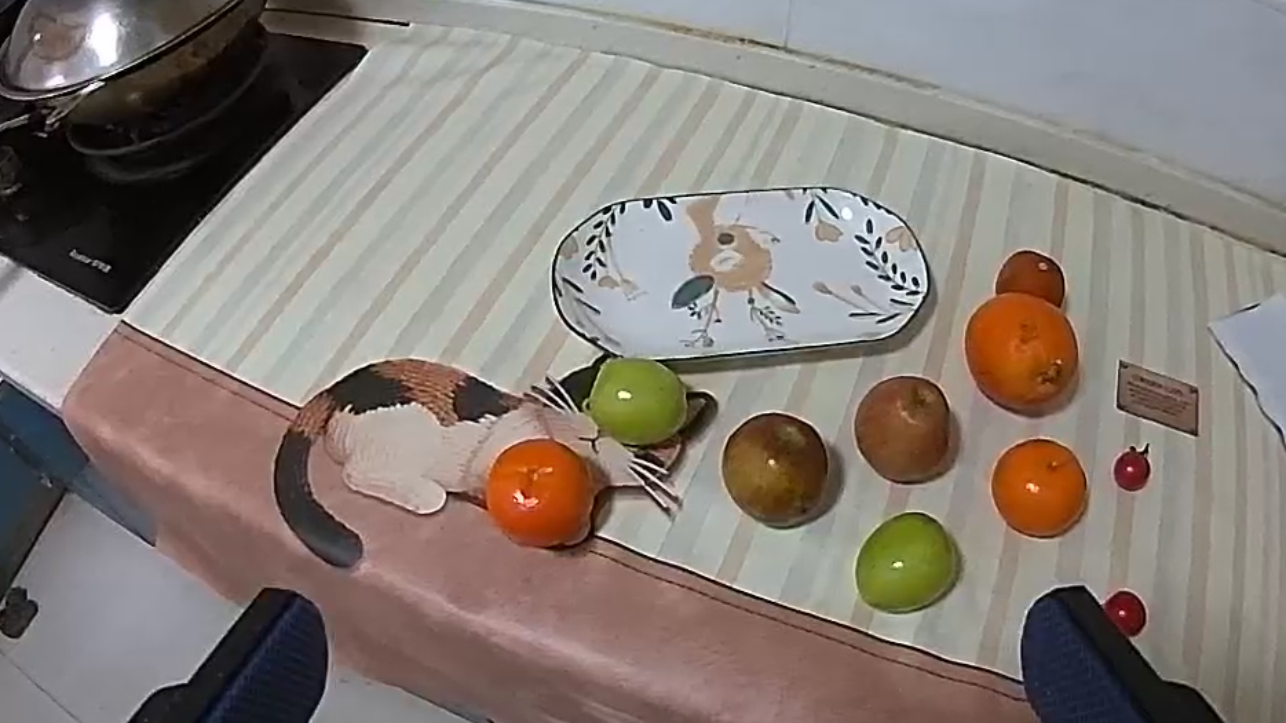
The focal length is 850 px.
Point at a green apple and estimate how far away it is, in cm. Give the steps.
Position in the image: (908, 563)
Edges: (867, 604), (943, 528)
Apparent span = √((943 − 867)² + (604 − 528)²) = 107 px
True span ≈ 6.1 cm
Depth = focal length × true span / apparent span = 850 × 6.1 / 107 = 48.5 cm
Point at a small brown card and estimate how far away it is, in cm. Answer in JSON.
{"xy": [1151, 395], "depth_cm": 56.5}
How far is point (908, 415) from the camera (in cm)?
48.9
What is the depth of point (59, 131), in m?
0.745
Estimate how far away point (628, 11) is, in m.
0.772
